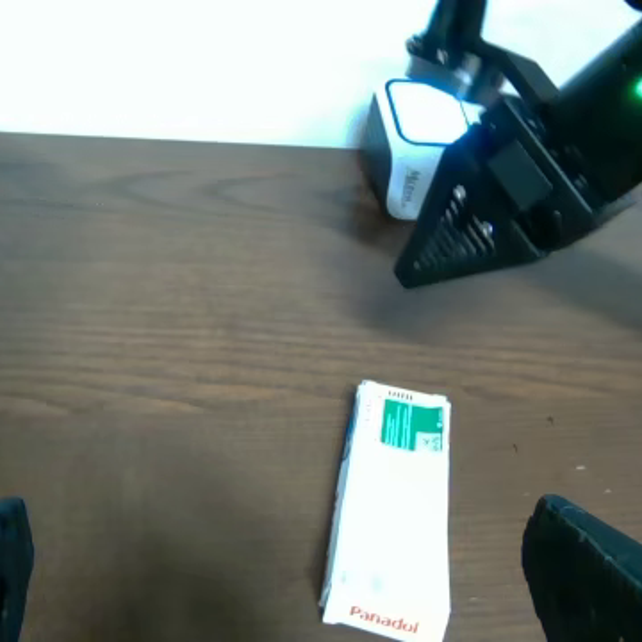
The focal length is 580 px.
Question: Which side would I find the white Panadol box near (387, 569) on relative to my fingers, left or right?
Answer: Right

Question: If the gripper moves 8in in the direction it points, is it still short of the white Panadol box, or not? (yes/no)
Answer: No

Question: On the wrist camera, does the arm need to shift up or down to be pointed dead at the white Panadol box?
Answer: Down

